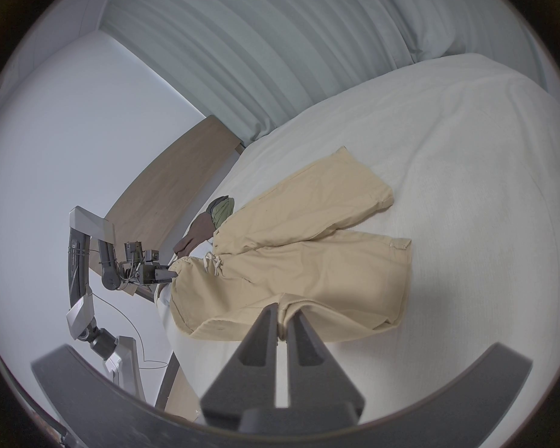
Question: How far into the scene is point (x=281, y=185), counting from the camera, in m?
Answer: 0.425 m

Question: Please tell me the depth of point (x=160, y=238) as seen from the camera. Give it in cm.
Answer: 84.2 cm

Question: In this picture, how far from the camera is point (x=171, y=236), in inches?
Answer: 35.7 in

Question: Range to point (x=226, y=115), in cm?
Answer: 115.4 cm

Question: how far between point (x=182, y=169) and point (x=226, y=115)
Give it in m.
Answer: 0.615 m

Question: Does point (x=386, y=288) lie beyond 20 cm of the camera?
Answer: Nope

